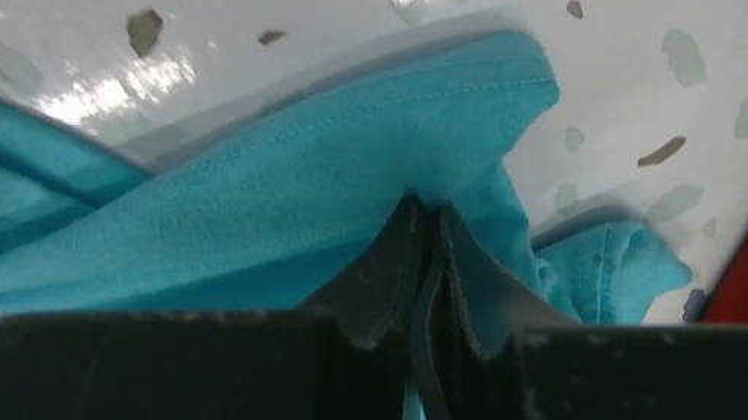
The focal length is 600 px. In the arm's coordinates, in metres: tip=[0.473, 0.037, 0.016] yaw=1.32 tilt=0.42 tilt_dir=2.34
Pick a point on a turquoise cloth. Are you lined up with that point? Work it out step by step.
Turquoise cloth: pixel (46, 224)
Spot straight below the gripper: (424, 203)
Gap right in the picture: about -0.083 m
Gap up in the picture: about 0.011 m (measured parallel to the ground, though from here the point appears below the landing spot)
Picture right, in the arm's axes = (cos(yaw), sin(yaw)) = (cos(1.32), sin(1.32)) = (0.248, 0.969)
Picture up, in the arm's axes = (-sin(yaw), cos(yaw)) = (-0.969, 0.248)
Move = gap right * picture right + gap up * picture up = -0.083 * (0.248, 0.969) + 0.011 * (-0.969, 0.248) = (-0.031, -0.078) m
New position = tip + move = (0.473, 0.037) + (-0.031, -0.078) = (0.442, -0.041) m
Length of the move = sqrt((-0.031)^2 + (-0.078)^2) = 0.084 m
Lined up (within 0.02 m)? 0.084 >= 0.02, so no
